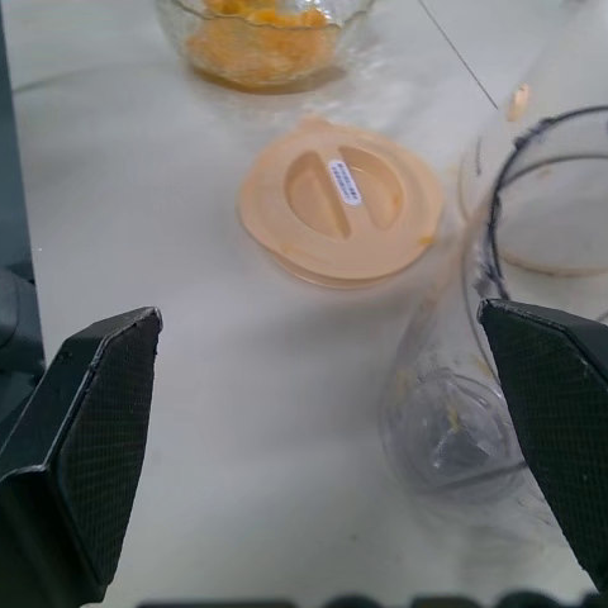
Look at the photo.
Operator: Hey, how wide's the lid at (x=338, y=202), in m? Leave out the unit.
Robot: 0.123
Operator: distance camera the lid at (x=338, y=202)
Report lengths in m. Leave out the unit.
Robot: 0.320
